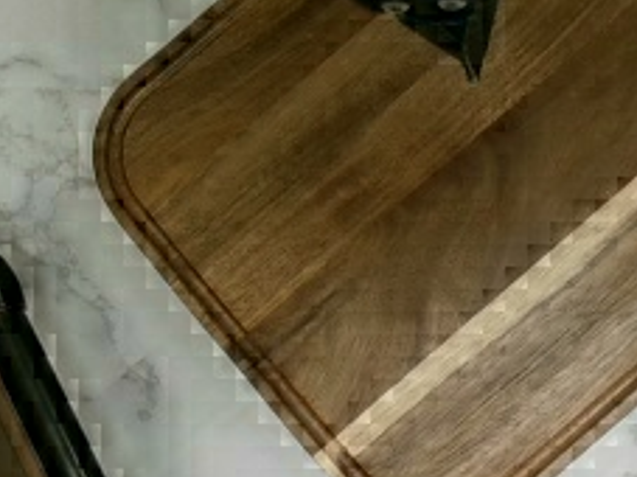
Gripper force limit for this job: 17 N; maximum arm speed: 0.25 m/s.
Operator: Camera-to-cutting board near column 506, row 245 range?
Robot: Around 17.8 in.
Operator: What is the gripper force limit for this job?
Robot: The gripper force limit is 17 N.
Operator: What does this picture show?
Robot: A brown wooden cutting board with rounded corners lies on a white, grey-veined marble-look surface, with dark objects partly visible at the edges.
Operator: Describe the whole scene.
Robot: A wooden board with a groove around its edge and one pale stripe lies at an angle on a white marble-patterned surface. A dark, pointed object comes in from the top of the view, and part of a long black object shows at the lower left. The board's surface in view is otherwise clear.
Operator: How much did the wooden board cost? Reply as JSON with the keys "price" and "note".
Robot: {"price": null, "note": "The photo can't show what the board cost."}
